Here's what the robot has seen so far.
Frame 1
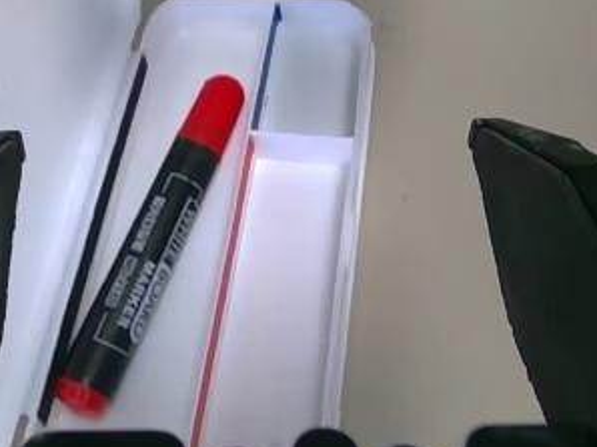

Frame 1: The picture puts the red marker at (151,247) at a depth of ten inches.
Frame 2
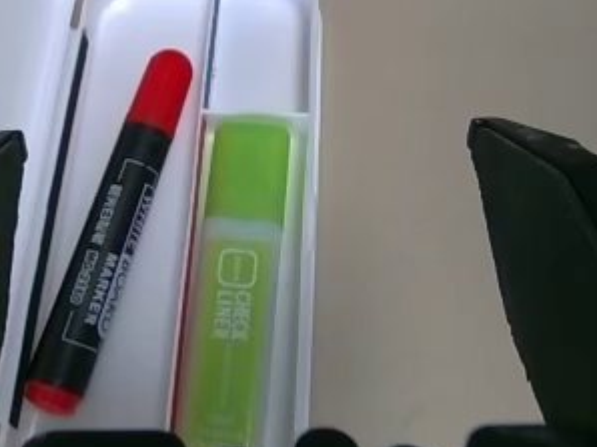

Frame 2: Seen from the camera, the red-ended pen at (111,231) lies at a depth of ten inches.
